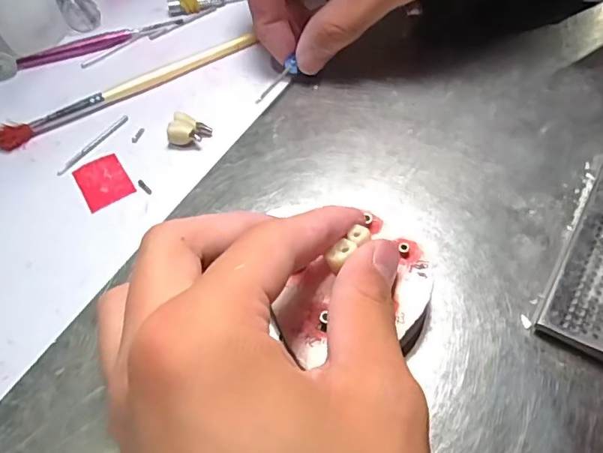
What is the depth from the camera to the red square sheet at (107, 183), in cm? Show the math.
Edges: (81, 192), (125, 170)
Real span across the line of sight ≈ 2.2 cm
Apparent span = √((125 − 81)² + (192 − 170)²) = 49 px
Focal length ≈ 540 px
Depth = focal length × real span ÷ apparent span = 540 × 2.2 ÷ 49 = 24.2 cm
